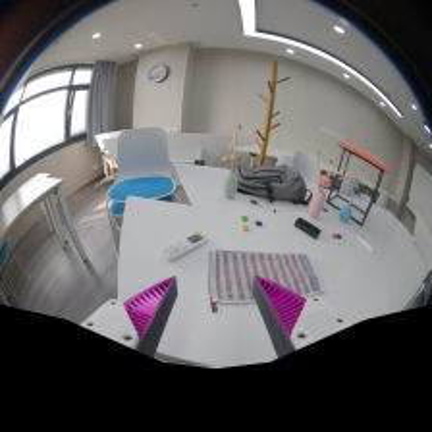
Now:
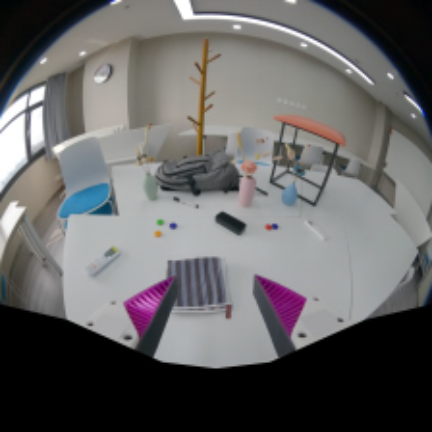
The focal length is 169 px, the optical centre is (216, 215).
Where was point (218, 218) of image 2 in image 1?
[297, 223]
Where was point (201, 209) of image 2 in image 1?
[278, 213]
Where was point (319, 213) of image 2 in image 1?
[365, 232]
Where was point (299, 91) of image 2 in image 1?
[341, 122]
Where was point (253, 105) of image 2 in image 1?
[300, 131]
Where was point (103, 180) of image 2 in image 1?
[164, 173]
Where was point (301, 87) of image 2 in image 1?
[343, 118]
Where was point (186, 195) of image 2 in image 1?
[262, 200]
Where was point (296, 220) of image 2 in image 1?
[351, 235]
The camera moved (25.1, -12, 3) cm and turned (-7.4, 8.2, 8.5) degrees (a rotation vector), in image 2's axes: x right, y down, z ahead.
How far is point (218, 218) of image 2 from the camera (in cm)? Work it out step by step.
Match in image 1: (297, 223)
Lens distortion: too large to triangulate
Depth ≈ 71.2 cm
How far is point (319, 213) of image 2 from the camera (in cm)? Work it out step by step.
Match in image 1: (365, 232)
Lens distortion: too large to triangulate
Depth ≈ 85.2 cm
